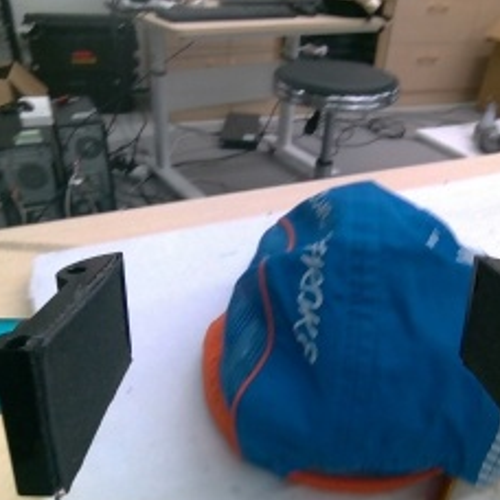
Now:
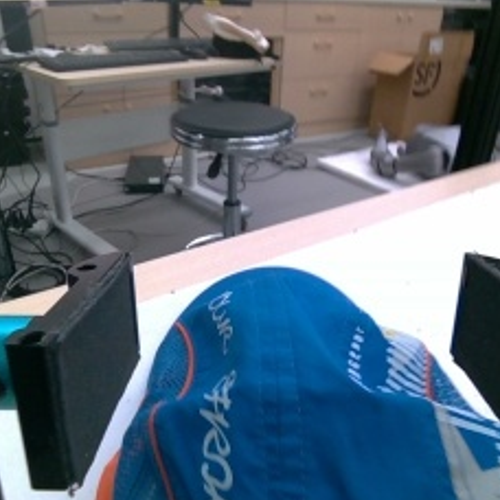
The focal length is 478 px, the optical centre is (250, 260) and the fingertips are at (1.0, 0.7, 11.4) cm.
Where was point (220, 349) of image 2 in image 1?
[317, 227]
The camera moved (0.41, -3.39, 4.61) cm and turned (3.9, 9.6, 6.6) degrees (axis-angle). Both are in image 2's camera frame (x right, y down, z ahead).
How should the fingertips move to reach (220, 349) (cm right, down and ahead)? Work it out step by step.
In image 1: (317, 227)
Lens distortion: small
Corrected for the turn = (317, 227) rotated by (-3.9, -9.6, -6.6) degrees = (234, 257)
Shift in y = 257 - 349 = -92 px
Pixels from centre = 257 - 260 = -3 px
Depth = (focal length × move down - pixels from centre × move ahead) / shift = (478 × (-3.39) - (-3) × 4.61) / (-92) = (-1620.42 - (-13.83)) / (-92) = -1606.59 / (-92) = 17.5 cm
Right of the camera = (x - centre x) × depth / focal length = (220 - 250) × 17.5 / 478 = -1.1 cm
Down from the camera = (y - centre y) × depth / focal length = (349 - 260) × 17.5 / 478 = 3.3 cm
Offset = (right, down, depth) - fingertips = (-1.1, 3.3, 17.5) - (1.0, 0.7, 11.4) = (-2.1, 2.6, 6.1) cm
If I closed now, would that point be between the fingertips? no
